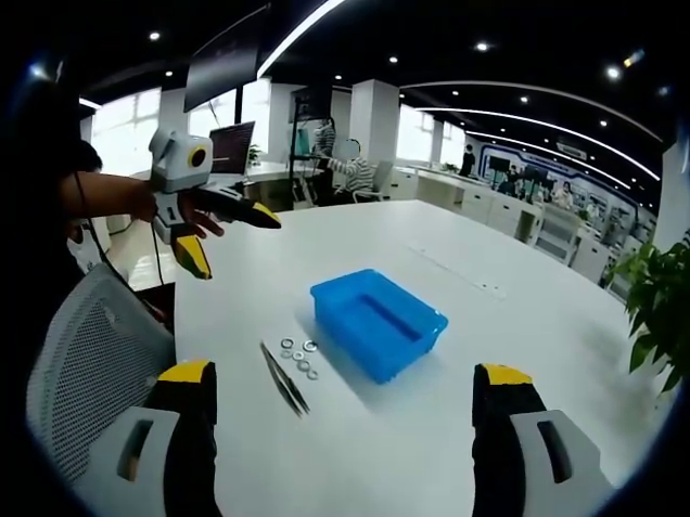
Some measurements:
The spot at pixel 225,304 lies at roughly 349 millimeters from the camera.
For the spot at pixel 416,86 versus the spot at pixel 498,280, closer to the camera is the spot at pixel 498,280.
From the lens, the spot at pixel 439,164 is about 5087 millimeters away.
